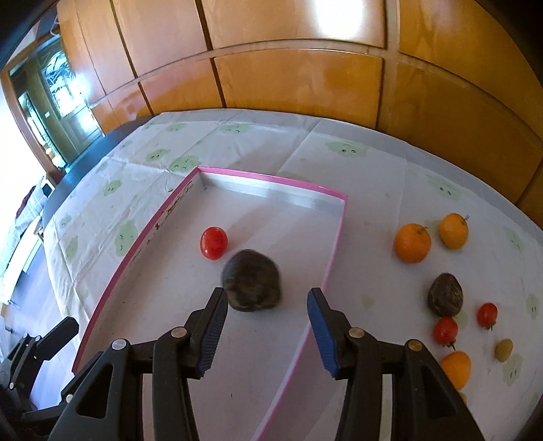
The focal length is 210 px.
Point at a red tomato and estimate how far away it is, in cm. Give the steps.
Pixel: (213, 241)
Opposite edges: (206, 257), (220, 228)
Apparent size = sqrt((220 - 206)**2 + (257 - 228)**2) = 32 px
Real size ~ 3.0 cm
Distance from the camera = focal length * real size / apparent size = 210 * 3.0 / 32 = 19.7 cm
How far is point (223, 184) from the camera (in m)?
0.250
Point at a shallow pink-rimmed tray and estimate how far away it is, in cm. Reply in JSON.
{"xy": [291, 221], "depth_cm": 21.4}
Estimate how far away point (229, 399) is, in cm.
12.7
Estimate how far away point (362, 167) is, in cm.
25.6
